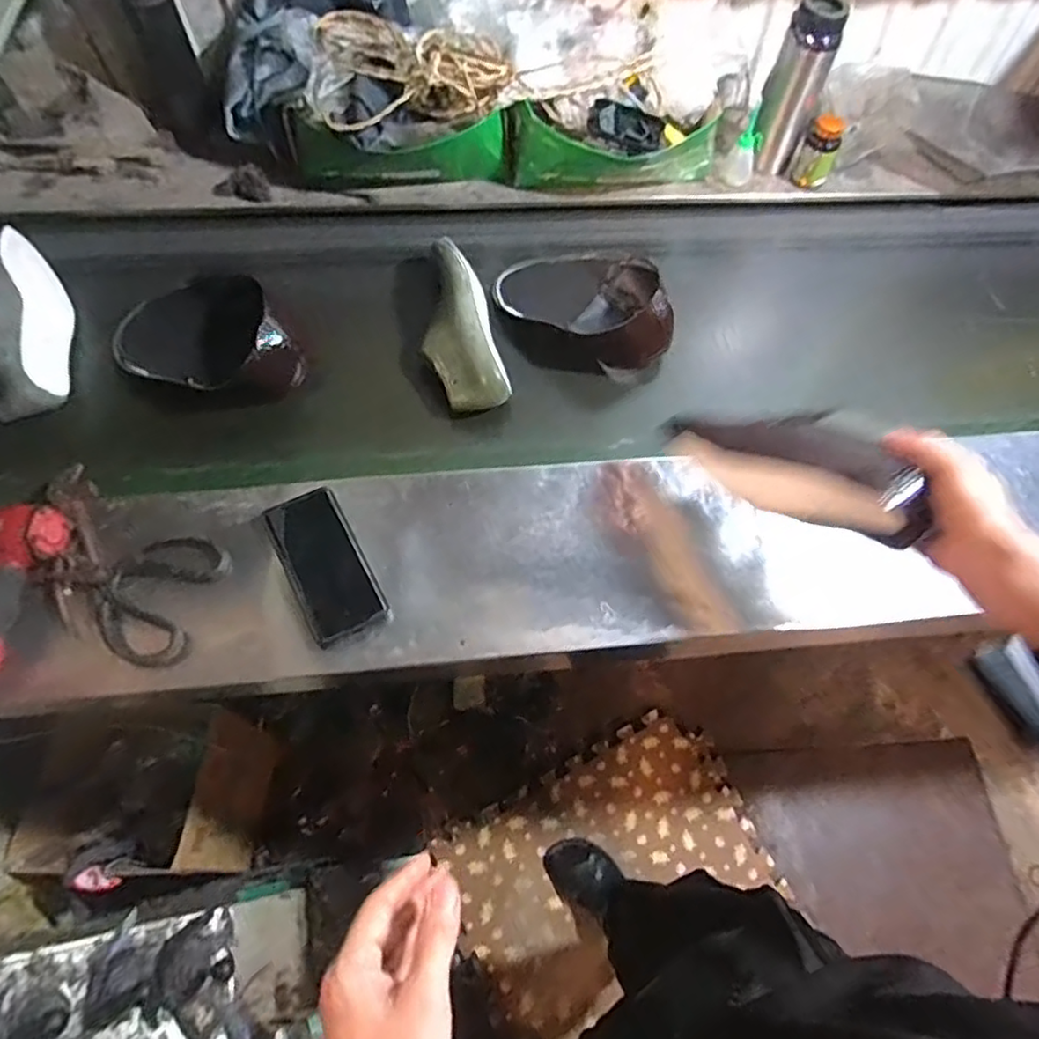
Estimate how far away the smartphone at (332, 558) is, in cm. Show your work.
Edges: (293, 498), (356, 634)
Actual size across the line of sight ≈ 16.0 cm
Apparent size = √((356 − 293)² + (634 − 498)²) = 150 px
Focal length ≈ 660 px
Distance from the camera = focal length × actual size / apparent size = 660 × 16.0 / 150 = 70.4 cm
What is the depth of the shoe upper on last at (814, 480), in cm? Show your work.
Edges: (664, 427), (930, 503)
Actual size across the line of sight ≈ 27.6 cm
Apparent size = √((930 − 664)² + (503 − 427)²) = 277 px
Distance from the camera = focal length × actual size / apparent size = 660 × 27.6 / 277 = 65.8 cm
